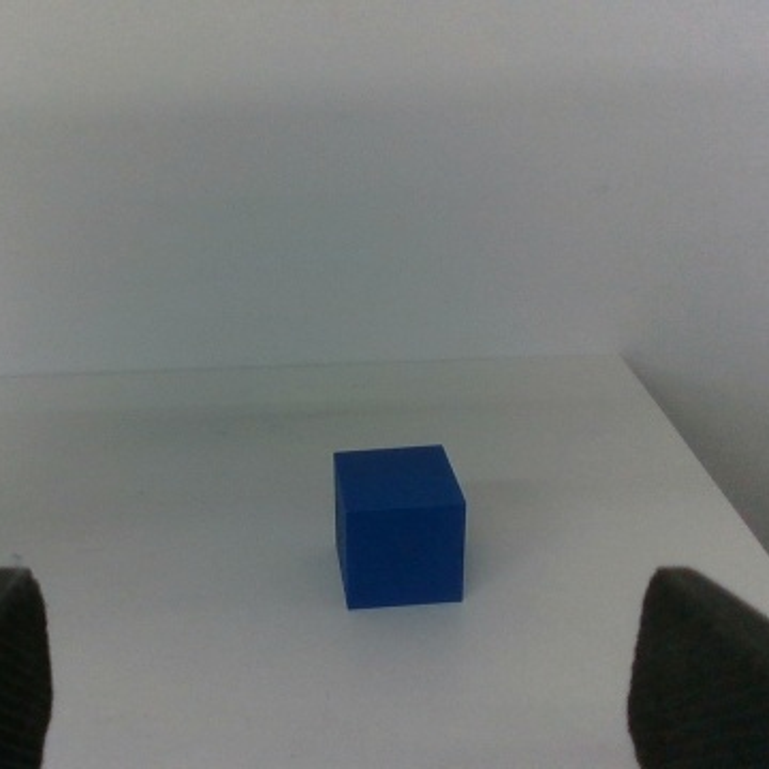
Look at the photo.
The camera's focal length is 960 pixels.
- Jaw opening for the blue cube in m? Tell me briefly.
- Somewhere near 0.054 m.
